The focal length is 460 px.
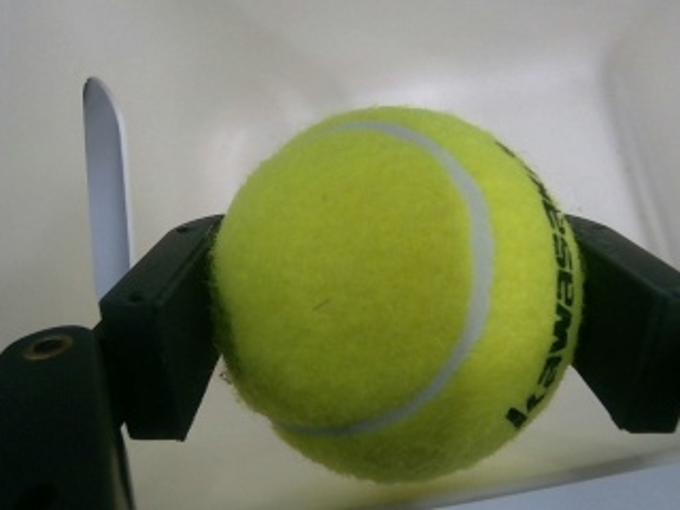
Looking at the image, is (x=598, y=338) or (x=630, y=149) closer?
(x=598, y=338)

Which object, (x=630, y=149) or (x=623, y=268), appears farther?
(x=630, y=149)

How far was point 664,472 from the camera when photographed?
0.208 m

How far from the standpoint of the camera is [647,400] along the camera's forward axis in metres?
0.070

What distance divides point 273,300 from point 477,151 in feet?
0.124

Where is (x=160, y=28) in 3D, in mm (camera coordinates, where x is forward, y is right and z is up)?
(189, -73, 92)

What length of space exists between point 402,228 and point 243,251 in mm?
26

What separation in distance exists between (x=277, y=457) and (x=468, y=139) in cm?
19.5

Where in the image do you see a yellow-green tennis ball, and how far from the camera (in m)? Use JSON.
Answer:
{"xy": [396, 292], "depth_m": 0.063}

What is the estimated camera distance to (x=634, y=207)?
237mm

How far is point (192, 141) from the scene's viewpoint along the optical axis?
0.756 feet

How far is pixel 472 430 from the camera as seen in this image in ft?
0.216

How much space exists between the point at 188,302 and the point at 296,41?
0.198m

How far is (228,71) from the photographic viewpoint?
231 mm

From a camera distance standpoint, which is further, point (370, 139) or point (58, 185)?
point (58, 185)

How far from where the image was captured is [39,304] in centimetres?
11.0

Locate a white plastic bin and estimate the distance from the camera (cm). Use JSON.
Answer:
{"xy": [253, 64], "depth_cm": 23.7}

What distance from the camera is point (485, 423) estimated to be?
0.066 meters

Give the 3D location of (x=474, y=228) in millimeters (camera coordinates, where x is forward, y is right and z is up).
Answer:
(63, 19, 4)
